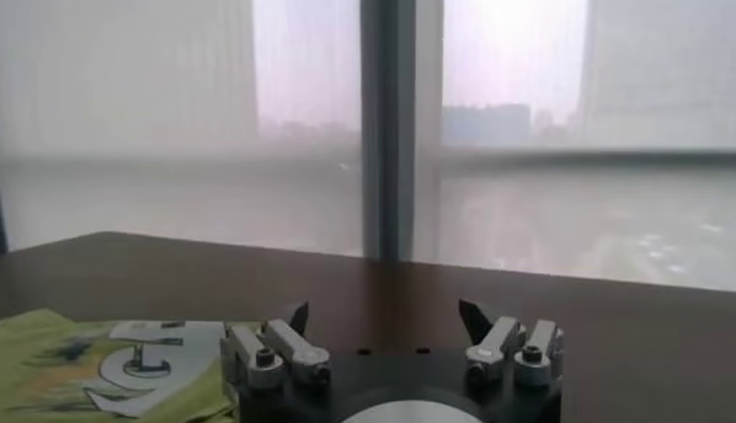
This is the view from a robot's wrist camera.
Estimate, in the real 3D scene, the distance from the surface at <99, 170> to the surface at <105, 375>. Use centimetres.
87.9 cm.

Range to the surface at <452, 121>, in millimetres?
724 mm.

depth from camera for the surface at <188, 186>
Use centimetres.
92.1 cm.

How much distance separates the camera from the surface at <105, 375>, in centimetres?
30.0 cm.

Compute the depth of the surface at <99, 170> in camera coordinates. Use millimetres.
1004 mm.

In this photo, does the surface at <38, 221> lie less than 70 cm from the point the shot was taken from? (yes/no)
No.

